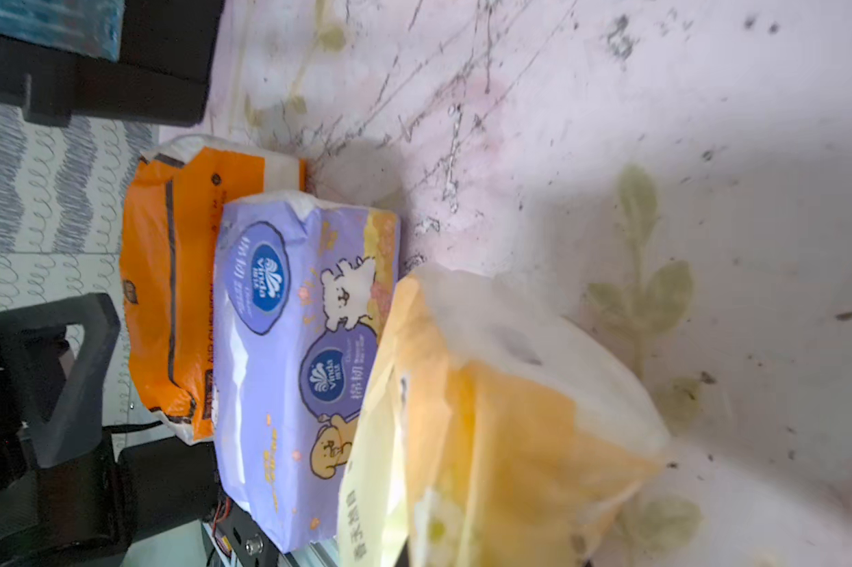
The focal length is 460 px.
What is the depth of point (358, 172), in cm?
25.5
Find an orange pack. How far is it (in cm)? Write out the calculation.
Pixel: (196, 173)
Endpoints: (139, 395), (232, 145)
Span in the image = √((232 - 139)² + (395 - 145)²) = 267 px
Actual span ≈ 14.8 cm
Distance from the camera = focal length × actual span / span in the image = 460 × 14.8 / 267 = 25.5 cm
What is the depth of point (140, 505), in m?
0.321
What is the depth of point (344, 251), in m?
0.195
